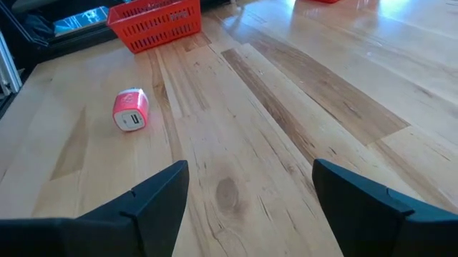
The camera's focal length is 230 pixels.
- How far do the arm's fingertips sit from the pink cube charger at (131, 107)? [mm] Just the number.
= 164
